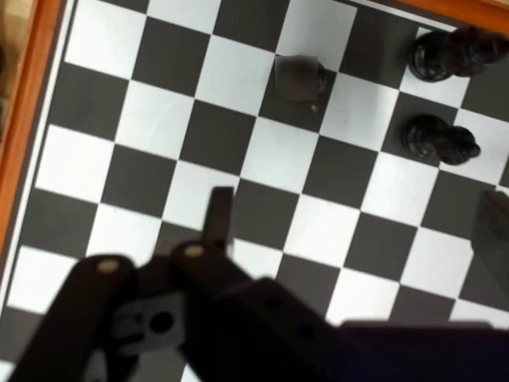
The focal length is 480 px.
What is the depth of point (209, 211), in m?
0.141
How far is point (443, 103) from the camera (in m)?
0.300
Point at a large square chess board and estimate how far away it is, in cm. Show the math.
Pixel: (164, 124)
Edges: (29, 150), (488, 274)
Span in pixels = √((488 − 29)² + (274 − 150)²) = 475 px
Physical span ≈ 30.1 cm
Depth = focal length × physical span / span in pixels = 480 × 30.1 / 475 = 30.4 cm
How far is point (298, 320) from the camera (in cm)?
8.6
